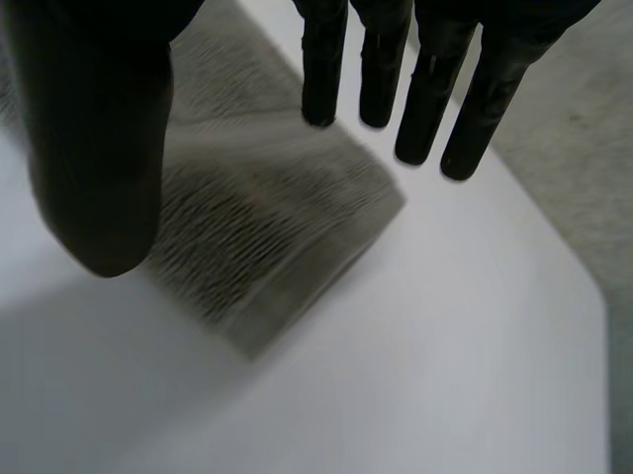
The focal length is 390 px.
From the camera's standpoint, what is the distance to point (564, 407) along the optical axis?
0.337m

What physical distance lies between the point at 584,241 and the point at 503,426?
0.416m

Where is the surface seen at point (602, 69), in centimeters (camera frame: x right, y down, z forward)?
(37.3, -21.2, 49.7)

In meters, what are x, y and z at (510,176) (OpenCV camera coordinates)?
(0.297, -0.087, 0.582)

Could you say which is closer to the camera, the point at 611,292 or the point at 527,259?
the point at 527,259

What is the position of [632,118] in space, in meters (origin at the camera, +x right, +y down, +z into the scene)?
(0.410, -0.149, 0.496)

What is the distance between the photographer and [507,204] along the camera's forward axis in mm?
507

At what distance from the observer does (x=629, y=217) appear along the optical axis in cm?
52.8

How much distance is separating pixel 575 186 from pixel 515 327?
324 mm

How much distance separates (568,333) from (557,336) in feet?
0.112

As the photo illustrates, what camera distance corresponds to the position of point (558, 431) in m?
0.313

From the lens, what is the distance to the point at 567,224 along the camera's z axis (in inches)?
22.60

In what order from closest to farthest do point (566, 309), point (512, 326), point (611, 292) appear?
point (512, 326)
point (566, 309)
point (611, 292)

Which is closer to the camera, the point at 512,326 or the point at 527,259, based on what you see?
the point at 512,326

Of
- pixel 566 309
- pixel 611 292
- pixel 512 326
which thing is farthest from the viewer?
pixel 611 292

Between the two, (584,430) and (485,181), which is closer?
(584,430)

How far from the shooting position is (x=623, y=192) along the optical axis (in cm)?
52.3

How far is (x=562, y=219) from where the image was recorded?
1.890 ft

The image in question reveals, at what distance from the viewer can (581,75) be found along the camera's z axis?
51.2 centimetres

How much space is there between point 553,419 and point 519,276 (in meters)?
0.140

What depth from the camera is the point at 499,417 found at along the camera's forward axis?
0.273 metres

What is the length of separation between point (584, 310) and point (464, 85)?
35.8 cm

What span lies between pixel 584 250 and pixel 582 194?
8.5 cm
